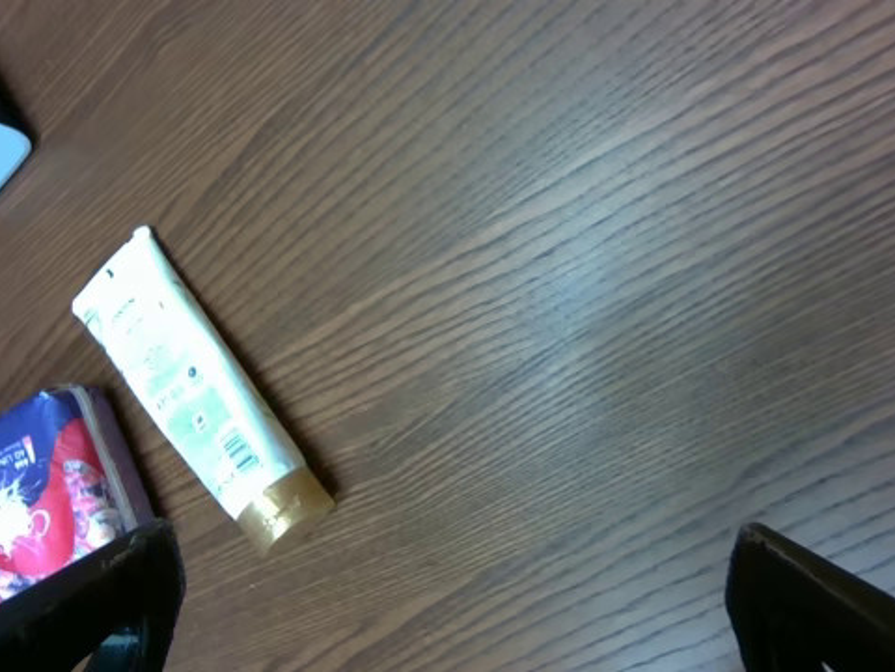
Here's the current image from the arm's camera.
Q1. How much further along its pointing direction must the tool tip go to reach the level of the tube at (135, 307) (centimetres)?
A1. about 26.7 centimetres

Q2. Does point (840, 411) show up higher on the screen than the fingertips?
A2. yes

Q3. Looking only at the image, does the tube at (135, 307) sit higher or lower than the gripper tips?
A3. higher

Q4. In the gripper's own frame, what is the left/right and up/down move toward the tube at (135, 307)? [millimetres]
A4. 194 millimetres to the left; 67 millimetres down

